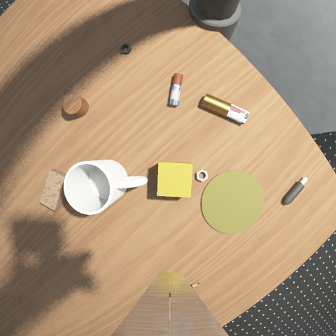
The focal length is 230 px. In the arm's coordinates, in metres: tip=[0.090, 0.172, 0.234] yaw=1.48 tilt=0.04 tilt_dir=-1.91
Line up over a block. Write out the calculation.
Block: pixel (174, 179)
Where the gripper would land: (176, 191)
Error right in the image ≈ -0.001 m
Error up in the image ≈ 0.023 m
Image right, in the arm's axes = (cos(yaw), sin(yaw)) = (cos(1.48), sin(1.48)) = (0.091, 0.996)
Image up, in the arm's axes = (-sin(yaw), cos(yaw)) = (-0.996, 0.091)
Move = error right * image right + error up * image up = -0.001 * (0.091, 0.996) + 0.023 * (-0.996, 0.091) = (-0.023, 0.001) m
Goal = tip + move = (0.090, 0.172) + (-0.023, 0.001) = (0.067, 0.173) m
Length of the move = sqrt((-0.023)^2 + 0.001^2) = 0.023 m
Already lined up (within 0.02 m)? 0.023 >= 0.02, so no
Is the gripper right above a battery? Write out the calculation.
Battery: pixel (224, 108)
Where the gripper would land: (176, 191)
Error right in the image ≈ 0.072 m
Error up in the image ≈ 0.123 m
Image right, in the arm's axes = (cos(yaw), sin(yaw)) = (cos(1.48), sin(1.48)) = (0.091, 0.996)
Image up, in the arm's axes = (-sin(yaw), cos(yaw)) = (-0.996, 0.091)
Move = error right * image right + error up * image up = 0.072 * (0.091, 0.996) + 0.123 * (-0.996, 0.091) = (-0.116, 0.083) m
Goal = tip + move = (0.090, 0.172) + (-0.116, 0.083) = (-0.026, 0.255) m
Length of the move = sqrt((-0.116)^2 + 0.083^2) = 0.143 m
Lined up (within 0.02 m)? 0.143 >= 0.02, so no
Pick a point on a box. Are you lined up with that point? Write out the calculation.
Box: pixel (53, 190)
Where the gripper would land: (176, 191)
Error right in the image ≈ -0.195 m
Error up in the image ≈ 0.001 m
Image right, in the arm's axes = (cos(yaw), sin(yaw)) = (cos(1.48), sin(1.48)) = (0.091, 0.996)
Image up, in the arm's axes = (-sin(yaw), cos(yaw)) = (-0.996, 0.091)
Move = error right * image right + error up * image up = -0.195 * (0.091, 0.996) + 0.001 * (-0.996, 0.091) = (-0.019, -0.194) m
Goal = tip + move = (0.090, 0.172) + (-0.019, -0.194) = (0.071, -0.022) m
Length of the move = sqrt((-0.019)^2 + (-0.194)^2) = 0.195 m
Lined up (within 0.02 m)? 0.195 >= 0.02, so no
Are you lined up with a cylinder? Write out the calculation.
Cylinder: pixel (76, 105)
Where the gripper would land: (176, 191)
Error right in the image ≈ -0.148 m
Error up in the image ≈ 0.130 m
Image right, in the arm's axes = (cos(yaw), sin(yaw)) = (cos(1.48), sin(1.48)) = (0.091, 0.996)
Image up, in the arm's axes = (-sin(yaw), cos(yaw)) = (-0.996, 0.091)
Move = error right * image right + error up * image up = -0.148 * (0.091, 0.996) + 0.130 * (-0.996, 0.091) = (-0.143, -0.136) m
Goal = tip + move = (0.090, 0.172) + (-0.143, -0.136) = (-0.053, 0.036) m
Length of the move = sqrt((-0.143)^2 + (-0.136)^2) = 0.197 m
Lined up (within 0.02 m)? 0.197 >= 0.02, so no
